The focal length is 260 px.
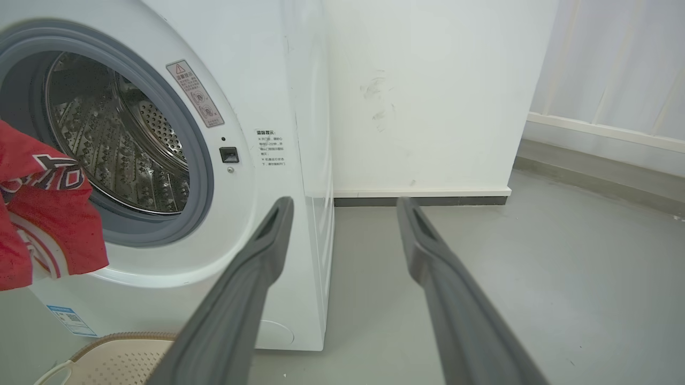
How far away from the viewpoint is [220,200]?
0.397m

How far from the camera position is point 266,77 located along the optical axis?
0.288 metres

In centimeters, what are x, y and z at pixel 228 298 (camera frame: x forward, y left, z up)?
(6.9, 2.9, -2.9)

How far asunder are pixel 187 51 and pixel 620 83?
64.51 inches

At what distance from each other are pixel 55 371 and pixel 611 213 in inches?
63.88

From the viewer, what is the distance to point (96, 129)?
61.6cm

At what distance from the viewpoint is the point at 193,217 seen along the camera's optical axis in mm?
413

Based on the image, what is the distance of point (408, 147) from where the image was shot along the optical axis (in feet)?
3.087

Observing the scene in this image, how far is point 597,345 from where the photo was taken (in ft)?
1.842

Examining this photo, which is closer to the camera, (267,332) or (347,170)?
(267,332)

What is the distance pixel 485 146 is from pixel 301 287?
80.1 centimetres

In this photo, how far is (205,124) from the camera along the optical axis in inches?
13.27

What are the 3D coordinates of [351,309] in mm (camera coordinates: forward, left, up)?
(682, -28, -312)

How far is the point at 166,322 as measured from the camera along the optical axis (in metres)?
0.535

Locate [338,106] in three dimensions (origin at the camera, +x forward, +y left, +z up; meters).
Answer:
(0.884, 0.007, 0.277)

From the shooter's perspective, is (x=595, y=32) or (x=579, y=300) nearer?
(x=579, y=300)

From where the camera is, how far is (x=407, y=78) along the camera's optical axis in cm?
82.4

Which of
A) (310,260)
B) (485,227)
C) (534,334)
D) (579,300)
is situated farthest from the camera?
(485,227)

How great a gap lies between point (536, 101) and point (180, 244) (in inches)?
63.77

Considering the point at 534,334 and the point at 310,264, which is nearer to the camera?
the point at 310,264

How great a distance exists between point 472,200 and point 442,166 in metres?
0.200

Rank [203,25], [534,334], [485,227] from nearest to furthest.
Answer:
[203,25] < [534,334] < [485,227]

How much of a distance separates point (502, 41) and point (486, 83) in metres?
0.117
